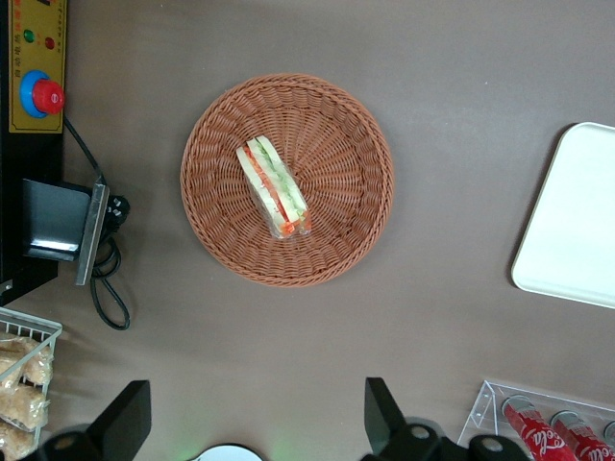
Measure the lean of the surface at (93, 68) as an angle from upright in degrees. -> 90
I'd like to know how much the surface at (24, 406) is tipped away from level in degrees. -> 7
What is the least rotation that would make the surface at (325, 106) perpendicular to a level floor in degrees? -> 26
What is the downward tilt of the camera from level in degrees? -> 76
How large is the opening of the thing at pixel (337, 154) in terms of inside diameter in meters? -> 0.276
